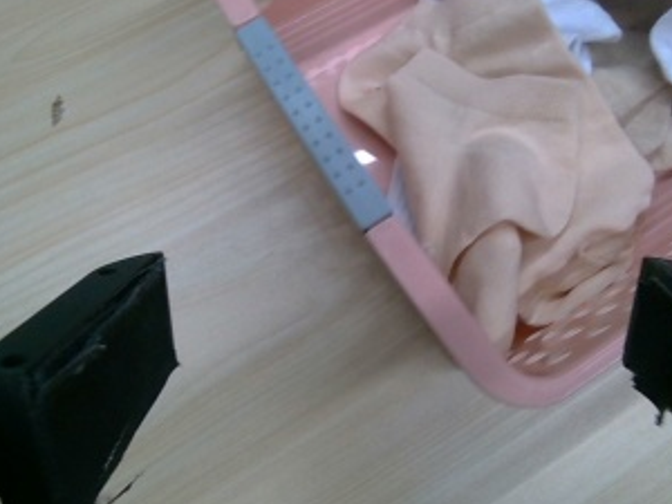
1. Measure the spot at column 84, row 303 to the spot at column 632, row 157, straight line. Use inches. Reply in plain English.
Best guess: 8.1 inches.
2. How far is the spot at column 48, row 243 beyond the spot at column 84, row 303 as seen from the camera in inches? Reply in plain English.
That's about 6.1 inches.
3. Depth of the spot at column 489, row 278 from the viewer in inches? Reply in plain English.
Estimated at 6.6 inches.
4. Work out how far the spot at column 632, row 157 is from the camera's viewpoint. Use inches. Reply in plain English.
About 7.7 inches from the camera.
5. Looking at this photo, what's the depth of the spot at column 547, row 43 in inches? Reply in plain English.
Depth: 7.5 inches.
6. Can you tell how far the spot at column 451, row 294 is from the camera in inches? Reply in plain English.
That's 5.2 inches.
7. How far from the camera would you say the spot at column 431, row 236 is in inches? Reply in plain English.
That's 7.5 inches.
